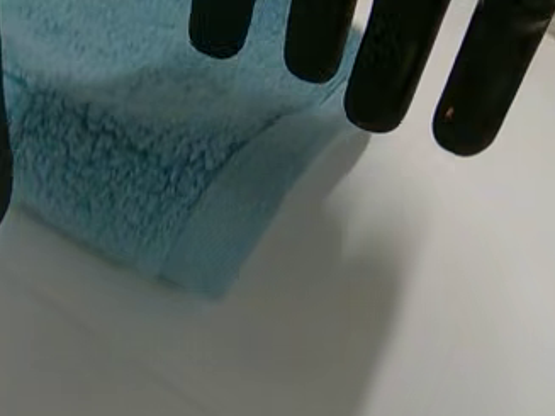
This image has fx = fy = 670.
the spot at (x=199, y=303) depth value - 156 millimeters
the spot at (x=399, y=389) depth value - 170 millimeters
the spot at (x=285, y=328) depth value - 165 millimeters
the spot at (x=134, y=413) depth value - 129 millimeters
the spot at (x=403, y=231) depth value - 222 millimeters
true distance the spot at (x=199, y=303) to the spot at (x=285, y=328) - 23 millimeters
